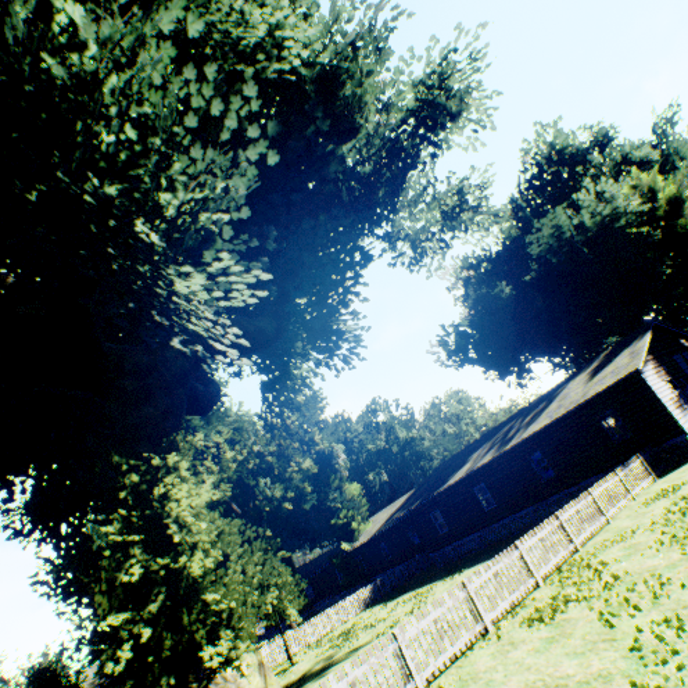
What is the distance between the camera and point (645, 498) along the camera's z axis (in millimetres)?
15630

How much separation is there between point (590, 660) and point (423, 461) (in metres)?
55.2

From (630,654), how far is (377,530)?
38720mm

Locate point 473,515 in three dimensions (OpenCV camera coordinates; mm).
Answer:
(8738, 11463, 28851)

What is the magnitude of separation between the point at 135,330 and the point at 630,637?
21950 mm

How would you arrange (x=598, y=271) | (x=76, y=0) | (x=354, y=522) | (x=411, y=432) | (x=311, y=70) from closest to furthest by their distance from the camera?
(x=76, y=0), (x=311, y=70), (x=598, y=271), (x=354, y=522), (x=411, y=432)

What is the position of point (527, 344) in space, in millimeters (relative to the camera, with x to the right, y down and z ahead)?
(15207, 77, 35334)

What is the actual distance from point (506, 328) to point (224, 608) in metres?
32.4

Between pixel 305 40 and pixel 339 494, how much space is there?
135 feet

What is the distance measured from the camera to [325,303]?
30.0m

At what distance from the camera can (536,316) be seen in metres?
35.7

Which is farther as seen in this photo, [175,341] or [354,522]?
[354,522]

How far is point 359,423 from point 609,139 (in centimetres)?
4100

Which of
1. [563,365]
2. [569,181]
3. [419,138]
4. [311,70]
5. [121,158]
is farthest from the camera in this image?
[569,181]

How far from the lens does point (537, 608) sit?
10076 mm

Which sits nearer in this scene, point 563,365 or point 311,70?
point 311,70

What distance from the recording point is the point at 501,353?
123ft

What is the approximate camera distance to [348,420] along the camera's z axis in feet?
193

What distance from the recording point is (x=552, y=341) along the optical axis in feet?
111

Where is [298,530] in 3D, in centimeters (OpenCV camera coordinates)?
(-491, 2120, 5070)

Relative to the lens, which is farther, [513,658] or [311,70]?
[311,70]

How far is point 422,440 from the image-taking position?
60346 mm

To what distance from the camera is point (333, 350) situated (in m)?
29.0
